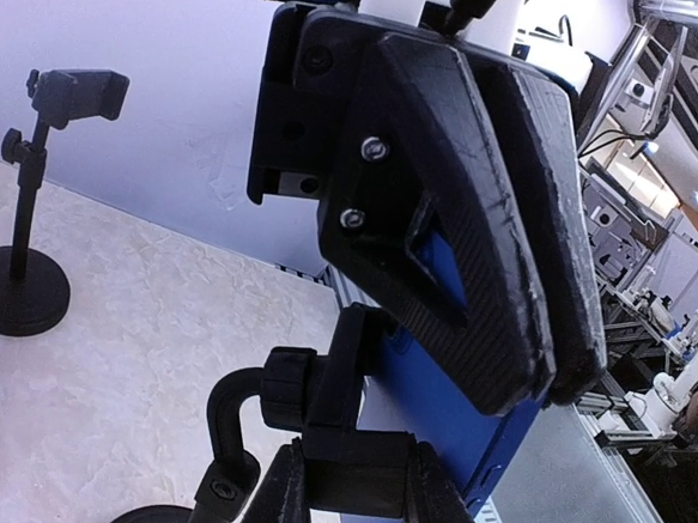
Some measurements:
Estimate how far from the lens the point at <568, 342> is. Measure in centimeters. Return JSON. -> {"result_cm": 6}
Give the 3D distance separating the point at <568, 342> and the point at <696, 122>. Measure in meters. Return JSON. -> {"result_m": 4.60}
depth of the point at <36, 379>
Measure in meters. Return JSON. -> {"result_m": 0.27}
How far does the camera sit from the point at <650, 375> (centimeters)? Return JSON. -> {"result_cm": 308}
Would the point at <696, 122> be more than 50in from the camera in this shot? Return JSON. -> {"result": true}
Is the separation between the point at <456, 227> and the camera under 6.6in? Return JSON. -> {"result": true}
